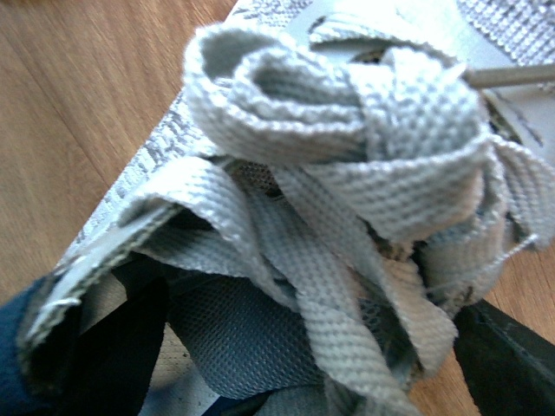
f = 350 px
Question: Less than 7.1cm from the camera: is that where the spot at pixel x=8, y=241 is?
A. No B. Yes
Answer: A. No

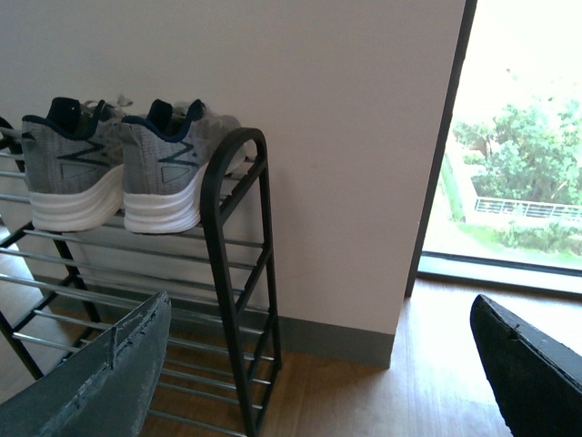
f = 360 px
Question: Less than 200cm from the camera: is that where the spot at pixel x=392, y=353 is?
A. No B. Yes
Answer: B. Yes

